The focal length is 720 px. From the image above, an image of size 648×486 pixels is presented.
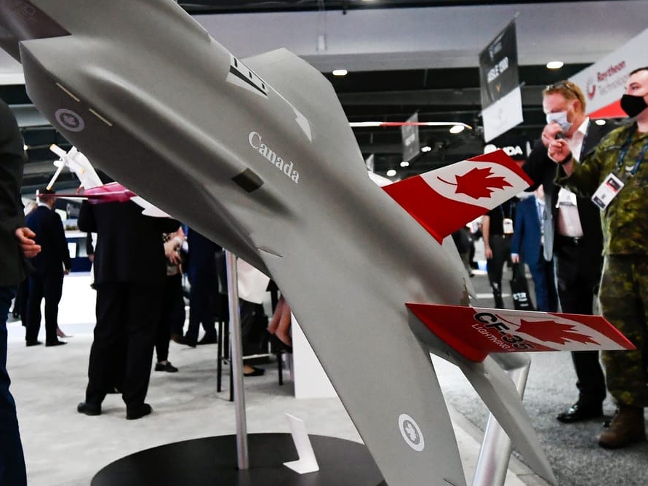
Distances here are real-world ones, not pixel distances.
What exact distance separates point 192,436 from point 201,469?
94 centimetres

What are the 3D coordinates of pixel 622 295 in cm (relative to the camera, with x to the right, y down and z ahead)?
(127, 22, 312)

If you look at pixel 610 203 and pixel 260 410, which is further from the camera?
pixel 260 410

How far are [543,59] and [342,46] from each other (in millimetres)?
3229

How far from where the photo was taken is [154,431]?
3.77 meters

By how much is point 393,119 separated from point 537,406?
13834mm

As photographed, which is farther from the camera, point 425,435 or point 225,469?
point 225,469

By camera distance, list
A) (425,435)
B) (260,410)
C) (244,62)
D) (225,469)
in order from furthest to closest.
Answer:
(260,410) → (225,469) → (244,62) → (425,435)

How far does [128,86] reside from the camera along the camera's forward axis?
45.1 inches

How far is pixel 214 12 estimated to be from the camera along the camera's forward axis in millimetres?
10544

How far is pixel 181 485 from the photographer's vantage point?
258 cm

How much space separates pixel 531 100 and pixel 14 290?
689 inches

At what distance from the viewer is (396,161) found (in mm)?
25986

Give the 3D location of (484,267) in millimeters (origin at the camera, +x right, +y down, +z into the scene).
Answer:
(6330, 911, 28875)

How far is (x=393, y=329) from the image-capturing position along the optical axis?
1.22m

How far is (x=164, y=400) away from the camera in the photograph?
4.65 m

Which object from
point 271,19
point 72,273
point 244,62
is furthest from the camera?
point 72,273

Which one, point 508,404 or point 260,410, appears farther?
point 260,410

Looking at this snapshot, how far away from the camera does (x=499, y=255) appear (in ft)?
37.0

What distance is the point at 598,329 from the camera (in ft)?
3.26

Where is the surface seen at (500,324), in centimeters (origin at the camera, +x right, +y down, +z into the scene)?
(26, 12, 108)

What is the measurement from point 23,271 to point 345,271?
6.03 feet

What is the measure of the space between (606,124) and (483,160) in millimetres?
9301
